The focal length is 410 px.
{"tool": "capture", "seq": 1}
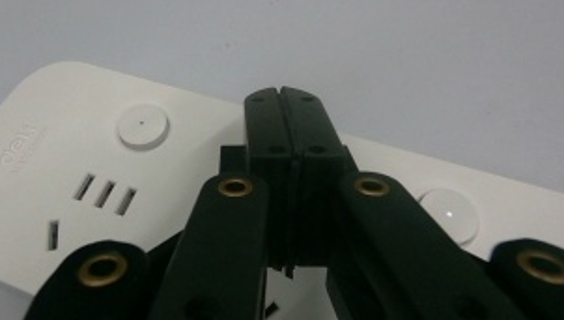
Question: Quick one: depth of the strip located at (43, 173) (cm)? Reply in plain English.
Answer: It's about 10.7 cm away.

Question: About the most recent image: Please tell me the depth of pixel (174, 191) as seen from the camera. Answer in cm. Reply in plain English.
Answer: Somewhere near 10.7 cm.

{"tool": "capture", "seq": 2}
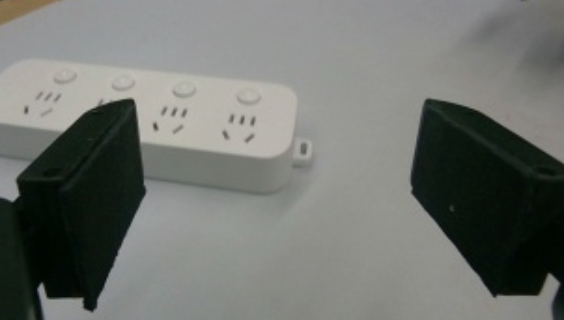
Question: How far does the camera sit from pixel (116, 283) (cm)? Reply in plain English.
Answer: It's 20.0 cm away.

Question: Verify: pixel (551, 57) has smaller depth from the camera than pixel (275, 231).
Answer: no

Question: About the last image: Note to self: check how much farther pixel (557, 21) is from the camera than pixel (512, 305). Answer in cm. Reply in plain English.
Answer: Pixel (557, 21) is 19.9 cm farther back.

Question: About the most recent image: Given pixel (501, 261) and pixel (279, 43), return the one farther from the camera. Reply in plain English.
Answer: Pixel (279, 43) is further away.

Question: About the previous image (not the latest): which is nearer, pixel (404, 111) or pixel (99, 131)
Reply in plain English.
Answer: Pixel (99, 131) is nearer.

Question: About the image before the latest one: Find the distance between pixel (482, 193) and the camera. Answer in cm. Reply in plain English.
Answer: 11.1 cm.

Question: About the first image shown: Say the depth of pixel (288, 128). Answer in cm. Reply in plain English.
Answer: 9.4 cm, roughly.

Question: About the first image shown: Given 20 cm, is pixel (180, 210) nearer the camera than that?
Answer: yes

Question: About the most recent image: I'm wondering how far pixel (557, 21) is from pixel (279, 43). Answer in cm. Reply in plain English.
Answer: approx 27.4 cm

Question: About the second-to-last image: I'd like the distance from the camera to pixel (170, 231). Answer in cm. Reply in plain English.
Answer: The depth is 10.1 cm.

